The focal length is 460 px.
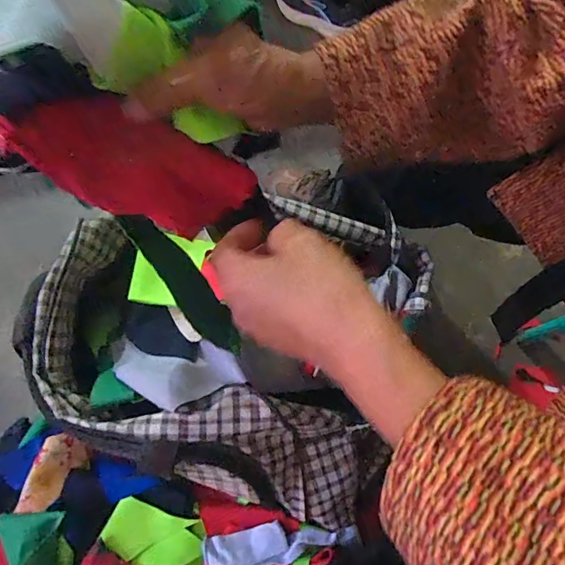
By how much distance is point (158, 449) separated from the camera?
443mm

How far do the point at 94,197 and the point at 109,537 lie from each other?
1.433 feet

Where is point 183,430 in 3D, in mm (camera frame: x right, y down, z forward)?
(-96, 144, 449)

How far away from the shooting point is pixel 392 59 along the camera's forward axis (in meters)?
0.280

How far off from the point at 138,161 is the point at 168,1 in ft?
0.294

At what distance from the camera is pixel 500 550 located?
0.162 metres

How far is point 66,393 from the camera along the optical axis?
478 mm

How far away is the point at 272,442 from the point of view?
49.2 cm

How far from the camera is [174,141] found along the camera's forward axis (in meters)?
0.282

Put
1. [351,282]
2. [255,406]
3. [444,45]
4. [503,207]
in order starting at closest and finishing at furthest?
[351,282] → [444,45] → [503,207] → [255,406]

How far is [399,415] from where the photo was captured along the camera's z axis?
189mm

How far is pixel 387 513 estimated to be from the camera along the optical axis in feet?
0.672

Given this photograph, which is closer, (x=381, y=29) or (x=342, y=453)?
(x=381, y=29)

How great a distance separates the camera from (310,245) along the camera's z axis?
239 millimetres

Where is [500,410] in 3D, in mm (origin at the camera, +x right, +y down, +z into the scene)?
(87, 51, 183)

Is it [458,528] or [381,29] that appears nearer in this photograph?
[458,528]

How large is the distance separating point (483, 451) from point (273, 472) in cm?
36.5

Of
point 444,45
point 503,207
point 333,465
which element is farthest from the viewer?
point 333,465

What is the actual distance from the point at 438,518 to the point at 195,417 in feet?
1.038

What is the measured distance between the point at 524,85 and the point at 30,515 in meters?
0.631

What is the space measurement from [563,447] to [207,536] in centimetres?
48.1

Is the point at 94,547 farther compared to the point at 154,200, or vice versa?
the point at 94,547

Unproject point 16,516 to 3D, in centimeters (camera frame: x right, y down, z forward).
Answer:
(-30.1, 26.4, 52.7)
